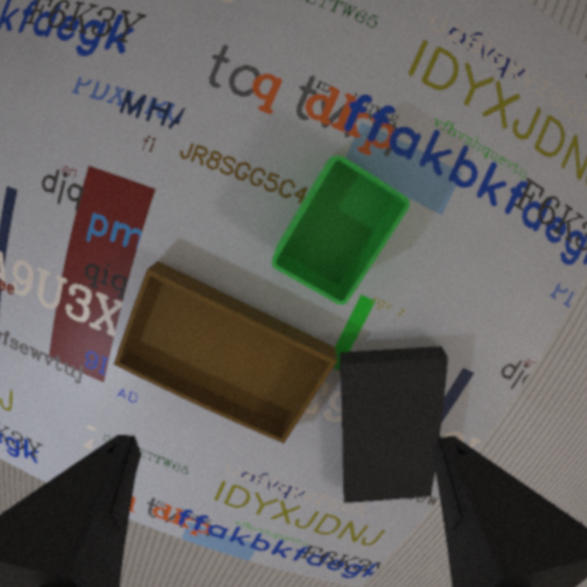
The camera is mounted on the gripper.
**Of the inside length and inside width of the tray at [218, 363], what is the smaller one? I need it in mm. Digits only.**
76

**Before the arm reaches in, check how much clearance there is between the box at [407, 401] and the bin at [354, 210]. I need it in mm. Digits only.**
52

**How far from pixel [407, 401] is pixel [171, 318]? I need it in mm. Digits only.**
190

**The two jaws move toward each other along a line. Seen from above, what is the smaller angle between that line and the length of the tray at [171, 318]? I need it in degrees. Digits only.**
27

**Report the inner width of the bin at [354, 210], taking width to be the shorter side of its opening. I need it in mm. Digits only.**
49

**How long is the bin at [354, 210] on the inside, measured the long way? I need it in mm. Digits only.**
74

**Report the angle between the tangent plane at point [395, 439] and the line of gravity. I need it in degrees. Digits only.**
90

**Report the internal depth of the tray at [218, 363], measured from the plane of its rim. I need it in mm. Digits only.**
20

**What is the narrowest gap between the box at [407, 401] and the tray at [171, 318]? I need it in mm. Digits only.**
5

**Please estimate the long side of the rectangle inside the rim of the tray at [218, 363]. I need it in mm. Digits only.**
140

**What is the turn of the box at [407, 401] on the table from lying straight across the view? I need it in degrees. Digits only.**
86

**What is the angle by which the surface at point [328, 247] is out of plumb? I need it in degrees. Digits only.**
90

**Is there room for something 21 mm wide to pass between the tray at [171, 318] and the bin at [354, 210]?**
yes

